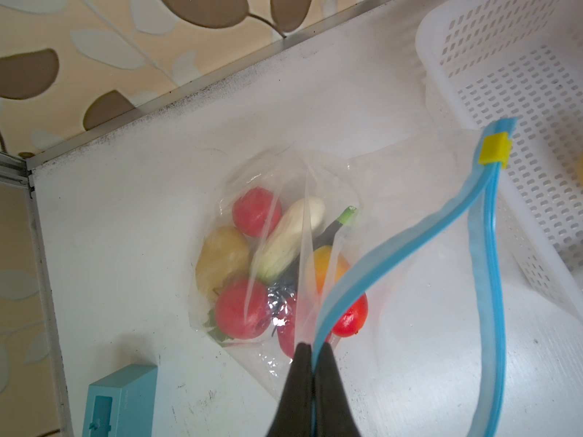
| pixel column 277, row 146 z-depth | 364mm |
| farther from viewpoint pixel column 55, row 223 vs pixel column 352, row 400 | Pixel column 55, row 223 |
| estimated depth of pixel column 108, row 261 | 396mm |
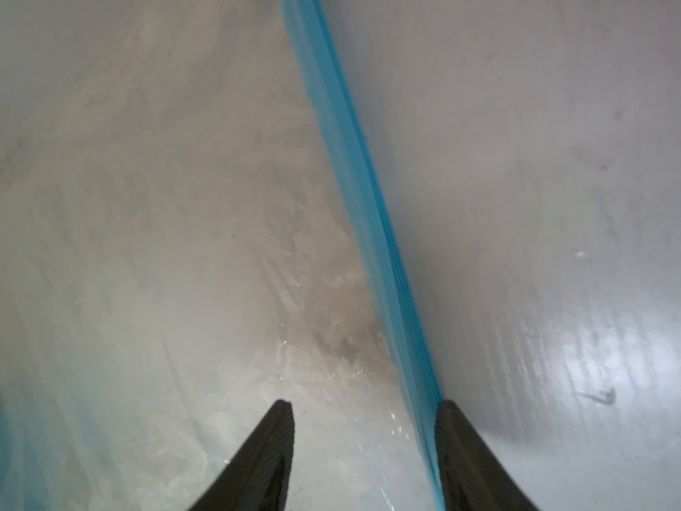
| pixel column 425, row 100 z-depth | 78mm |
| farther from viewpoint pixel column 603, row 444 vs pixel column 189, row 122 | Pixel column 189, row 122 |
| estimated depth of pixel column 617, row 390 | 74mm |
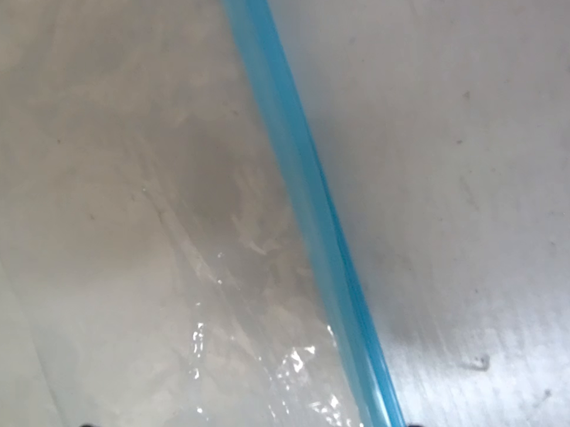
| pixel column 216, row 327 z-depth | 138mm |
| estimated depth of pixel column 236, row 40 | 118mm |
